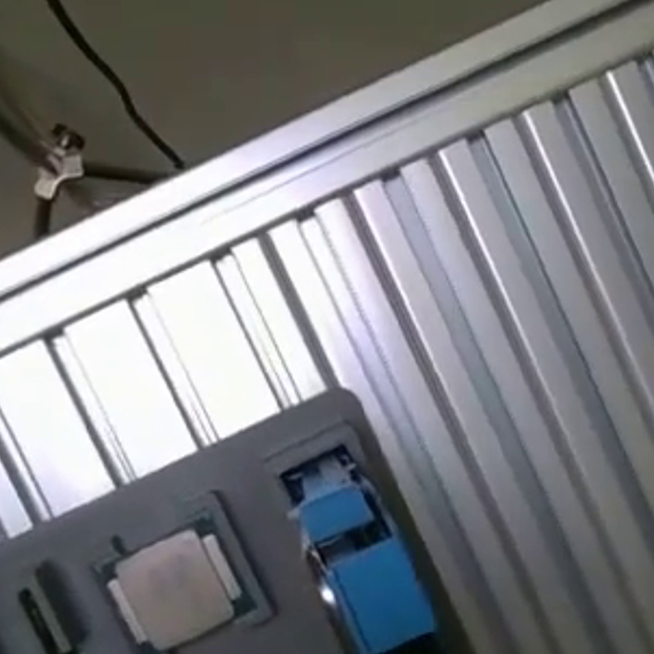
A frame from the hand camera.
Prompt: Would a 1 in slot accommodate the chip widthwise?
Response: Nope

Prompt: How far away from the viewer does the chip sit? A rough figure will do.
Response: In this image, the depth of the chip is roughly 14 in.

